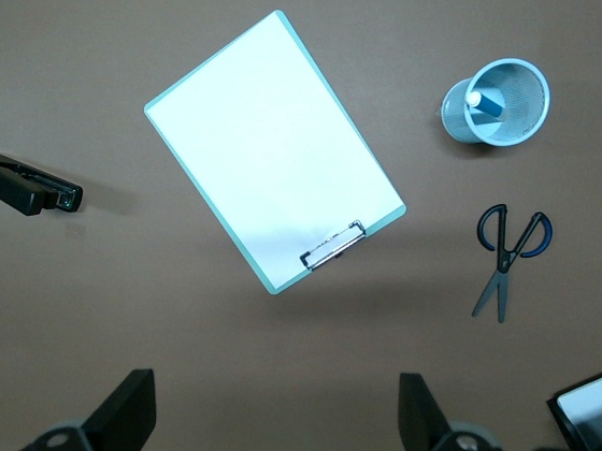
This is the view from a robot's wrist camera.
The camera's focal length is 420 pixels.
How far apart are the blue marker at [485, 105] and the spot at [240, 102] in real space, point to point? Measure in centimeters.
29.9
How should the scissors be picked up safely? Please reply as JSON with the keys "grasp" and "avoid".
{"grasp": "the dark looped handles", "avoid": "the pointed blades"}
For the blue marker at [485, 105] and the spot at [359, 379], whose distance to the camera is larger?
spot at [359, 379]
what depth is the spot at [251, 435] at
Measure in centimeters.
61.5
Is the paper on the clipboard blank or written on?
It looks blank
Which of these is closer to the viewer: the spot at [420, 62] or the spot at [74, 350]?
spot at [420, 62]
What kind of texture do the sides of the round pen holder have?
A fine mesh
